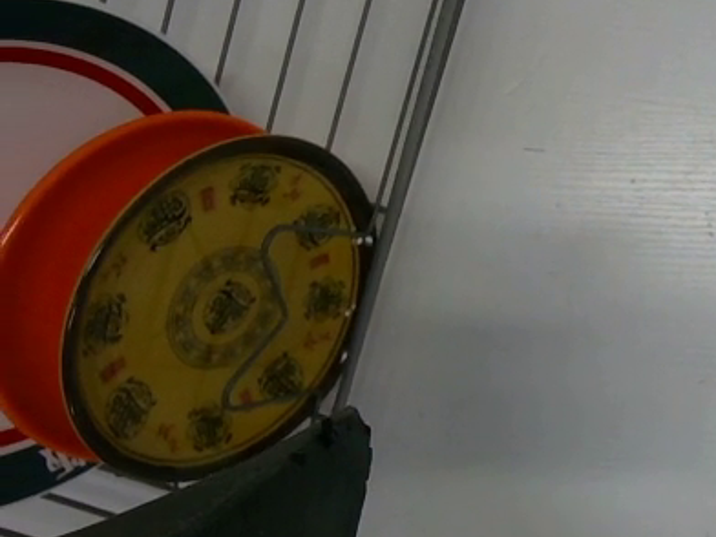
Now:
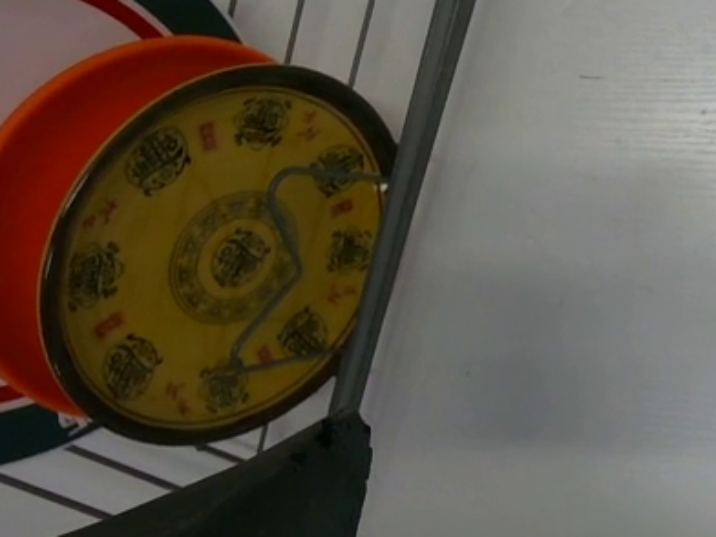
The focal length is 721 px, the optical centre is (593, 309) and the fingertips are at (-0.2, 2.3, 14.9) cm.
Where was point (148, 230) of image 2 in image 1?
[152, 282]
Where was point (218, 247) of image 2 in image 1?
[210, 297]
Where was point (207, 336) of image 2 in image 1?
[196, 380]
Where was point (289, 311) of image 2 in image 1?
[270, 356]
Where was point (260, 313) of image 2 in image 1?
[246, 358]
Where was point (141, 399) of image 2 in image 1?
[137, 438]
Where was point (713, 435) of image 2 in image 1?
[648, 464]
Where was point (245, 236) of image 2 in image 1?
[234, 287]
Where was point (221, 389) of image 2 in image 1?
[207, 430]
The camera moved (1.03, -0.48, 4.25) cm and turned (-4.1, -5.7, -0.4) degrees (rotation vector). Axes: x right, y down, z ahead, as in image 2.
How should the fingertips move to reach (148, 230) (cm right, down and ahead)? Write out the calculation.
Same point in image 1: (152, 282)
Lens distortion: small
Without the rotation = (152, 282) rotated by (4.1, 5.7, 0.4) degrees = (244, 230)
Shift in x = 244 − 148 = 96 px
Pixels from centre = 244 − 593 = -349 px
Depth = (focal length × move right − pixels from centre × move ahead) ÷ shift = (721 × 1.03 − (-349) × 4.25) ÷ 96 = (742.63 − (-1483.25)) ÷ 96 = 2225.88 ÷ 96 = 23.2 cm
Right of the camera ≈ -14.5 cm
Down from the camera ≈ -2.6 cm
From the fingertips = (right, down, depth) − fingertips = (-14.5, -2.6, 23.2) − (-0.2, 2.3, 14.9) = (-14.3, -4.9, 8.3) cm
Between the fingers? no
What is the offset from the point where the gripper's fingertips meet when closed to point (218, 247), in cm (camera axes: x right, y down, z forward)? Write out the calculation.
Same point in image 1: (210, 297)
Lens distortion: small
Without the rotation = (210, 297) rotated by (4.1, 5.7, 0.4) degrees = (297, 245)
Shift in x = 297 − 218 = 79 px
Pixels from centre = 297 − 593 = -296 px
Depth = (focal length × move right − pixels from centre × move ahead) ÷ shift = (721 × 1.03 − (-296) × 4.25) ÷ 79 = (742.63 − (-1258)) ÷ 79 = 2000.63 ÷ 79 = 25.3 cm
Right of the camera = (x − centre x) × depth ÷ focal length = (218 − 593) × 25.3 ÷ 721 = -13.2 cm
Down from the camera = (y − centre y) × depth ÷ focal length = (247 − 309) × 25.3 ÷ 721 = -2.2 cm
From the fingertips = (right, down, depth) − fingertips = (-13.2, -2.2, 25.3) − (-0.2, 2.3, 14.9) = (-13.0, -4.5, 10.4) cm
Between the fingers? no
